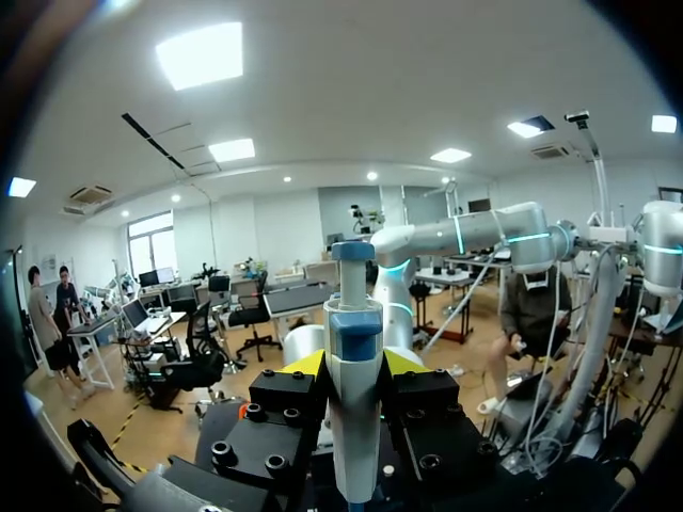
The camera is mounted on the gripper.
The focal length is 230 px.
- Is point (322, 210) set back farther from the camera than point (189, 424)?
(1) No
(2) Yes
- 2
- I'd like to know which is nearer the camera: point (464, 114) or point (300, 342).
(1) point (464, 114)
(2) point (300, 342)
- 2
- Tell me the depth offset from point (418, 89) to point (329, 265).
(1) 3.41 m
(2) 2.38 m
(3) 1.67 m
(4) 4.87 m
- 1
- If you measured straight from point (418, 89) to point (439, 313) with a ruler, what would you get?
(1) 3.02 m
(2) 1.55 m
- 1
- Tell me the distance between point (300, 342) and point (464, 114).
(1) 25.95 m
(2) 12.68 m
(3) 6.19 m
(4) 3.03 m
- 4
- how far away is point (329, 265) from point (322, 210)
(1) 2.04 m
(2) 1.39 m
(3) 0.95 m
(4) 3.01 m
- 2
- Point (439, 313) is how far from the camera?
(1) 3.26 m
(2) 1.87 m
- 1
